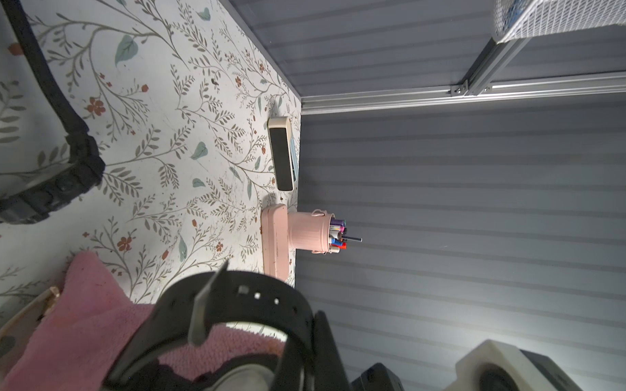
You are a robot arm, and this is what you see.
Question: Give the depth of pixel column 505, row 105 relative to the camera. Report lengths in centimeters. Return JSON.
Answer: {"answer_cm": 59.5}

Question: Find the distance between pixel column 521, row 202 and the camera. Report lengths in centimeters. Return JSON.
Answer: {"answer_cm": 58.0}

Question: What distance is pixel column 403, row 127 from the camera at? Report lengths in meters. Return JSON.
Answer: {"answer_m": 0.660}

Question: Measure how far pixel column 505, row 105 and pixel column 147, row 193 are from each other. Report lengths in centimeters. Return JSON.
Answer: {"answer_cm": 78.3}

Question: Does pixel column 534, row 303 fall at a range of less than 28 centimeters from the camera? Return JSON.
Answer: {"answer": false}

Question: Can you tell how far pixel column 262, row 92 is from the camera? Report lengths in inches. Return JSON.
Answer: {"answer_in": 17.6}

